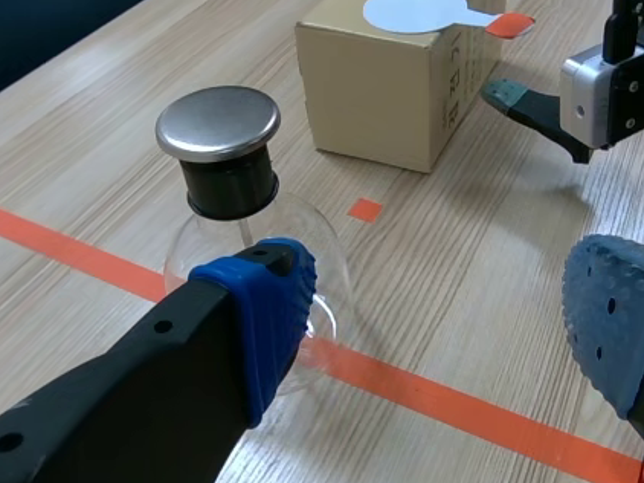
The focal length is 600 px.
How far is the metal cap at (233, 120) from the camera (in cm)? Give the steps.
Actual span ≈ 4.9 cm
Endpoints: (157, 139), (278, 109)
Span in the image = sqrt((278 - 157)^2 + (139 - 109)^2) = 125 px
Distance from the camera = focal length * actual span / span in the image = 600 * 4.9 / 125 = 23.5 cm
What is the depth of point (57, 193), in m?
0.45
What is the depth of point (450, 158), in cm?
45.5
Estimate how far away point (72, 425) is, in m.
0.07
